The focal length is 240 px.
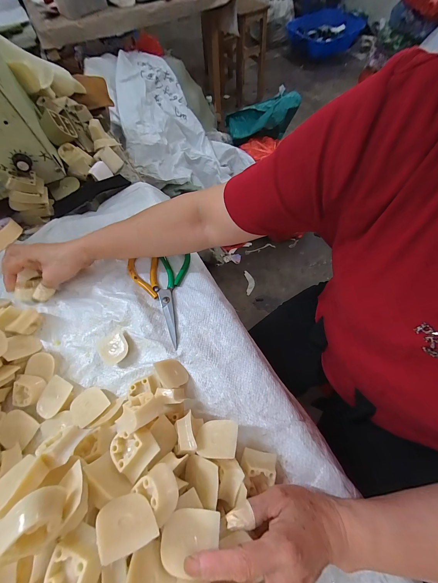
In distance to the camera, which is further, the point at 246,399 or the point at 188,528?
the point at 246,399

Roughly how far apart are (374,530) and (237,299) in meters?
0.955

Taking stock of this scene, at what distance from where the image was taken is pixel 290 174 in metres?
0.224

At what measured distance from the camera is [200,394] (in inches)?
12.24

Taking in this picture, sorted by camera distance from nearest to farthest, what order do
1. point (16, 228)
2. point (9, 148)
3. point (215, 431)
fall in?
point (215, 431) < point (9, 148) < point (16, 228)

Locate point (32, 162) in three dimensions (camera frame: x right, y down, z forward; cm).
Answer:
(-32.8, -22.7, 41.3)

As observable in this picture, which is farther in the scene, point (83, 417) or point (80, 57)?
point (80, 57)

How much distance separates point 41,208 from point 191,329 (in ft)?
1.230

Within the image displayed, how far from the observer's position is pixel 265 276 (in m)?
1.199

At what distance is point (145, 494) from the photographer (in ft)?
0.662

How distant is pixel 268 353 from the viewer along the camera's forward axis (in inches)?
17.61

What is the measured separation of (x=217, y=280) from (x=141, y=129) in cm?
69.6

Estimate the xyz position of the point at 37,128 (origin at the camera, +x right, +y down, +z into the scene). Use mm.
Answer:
(-343, -310, 445)

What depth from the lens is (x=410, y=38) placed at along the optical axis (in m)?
1.748

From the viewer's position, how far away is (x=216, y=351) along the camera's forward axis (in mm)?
332

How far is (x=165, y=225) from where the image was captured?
31.9cm

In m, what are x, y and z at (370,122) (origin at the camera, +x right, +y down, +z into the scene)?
(0.106, -0.119, 0.165)

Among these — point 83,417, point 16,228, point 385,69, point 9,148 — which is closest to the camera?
point 385,69

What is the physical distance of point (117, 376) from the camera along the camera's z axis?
12.80 inches

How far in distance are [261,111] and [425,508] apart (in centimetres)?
142.5

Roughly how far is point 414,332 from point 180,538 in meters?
0.267

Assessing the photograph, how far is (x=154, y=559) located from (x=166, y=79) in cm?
140.3
